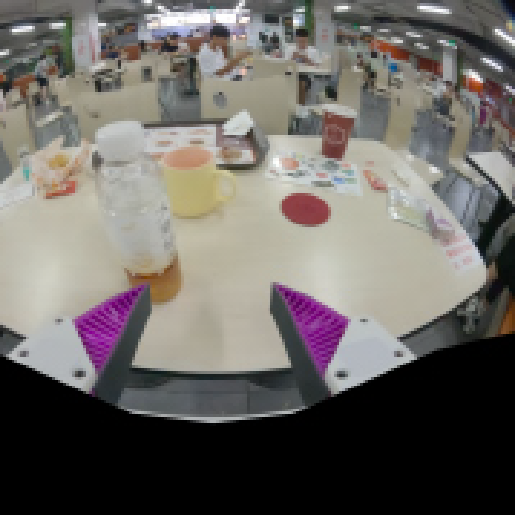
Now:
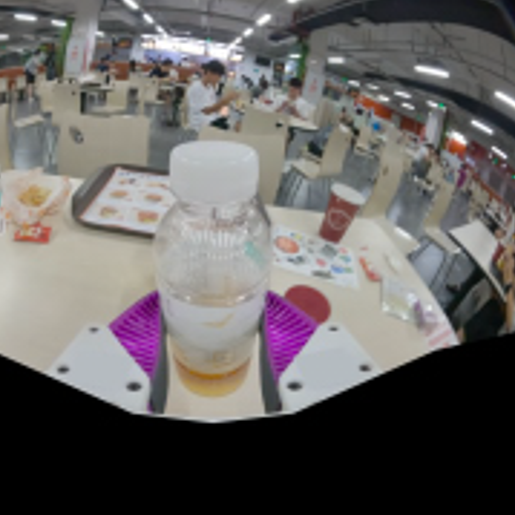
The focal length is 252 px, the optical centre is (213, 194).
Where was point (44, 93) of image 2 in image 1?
[59, 90]
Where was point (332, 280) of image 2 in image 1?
[332, 188]
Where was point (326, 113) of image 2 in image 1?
[342, 60]
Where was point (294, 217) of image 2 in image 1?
[297, 141]
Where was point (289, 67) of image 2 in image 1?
[297, 21]
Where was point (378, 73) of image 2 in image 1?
[386, 16]
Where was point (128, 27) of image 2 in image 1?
[128, 12]
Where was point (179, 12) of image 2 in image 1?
out of view
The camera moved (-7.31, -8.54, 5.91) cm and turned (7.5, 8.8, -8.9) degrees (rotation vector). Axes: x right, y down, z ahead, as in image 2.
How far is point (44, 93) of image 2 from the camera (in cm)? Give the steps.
In image 1: (59, 90)
Lens distortion: too large to triangulate
Depth ≈ 266.6 cm
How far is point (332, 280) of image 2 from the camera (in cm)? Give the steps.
In image 1: (332, 188)
Lens distortion: too large to triangulate
Depth ≈ 43.7 cm
